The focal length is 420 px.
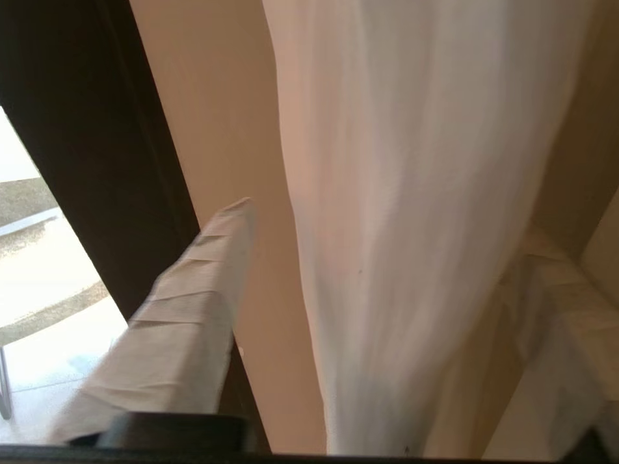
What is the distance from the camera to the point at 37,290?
54.49 inches

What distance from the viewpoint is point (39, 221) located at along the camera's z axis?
1690 mm

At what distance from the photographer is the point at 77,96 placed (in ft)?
0.88

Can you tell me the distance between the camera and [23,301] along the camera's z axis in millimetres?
1347

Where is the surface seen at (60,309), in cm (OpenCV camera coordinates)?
(-76.9, 24.0, 135.4)

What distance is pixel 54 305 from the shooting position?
1.34 metres

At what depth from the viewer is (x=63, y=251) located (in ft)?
5.00

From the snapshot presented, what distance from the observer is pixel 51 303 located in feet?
4.41

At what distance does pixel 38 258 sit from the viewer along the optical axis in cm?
150.8

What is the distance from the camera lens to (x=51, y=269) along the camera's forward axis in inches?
57.37
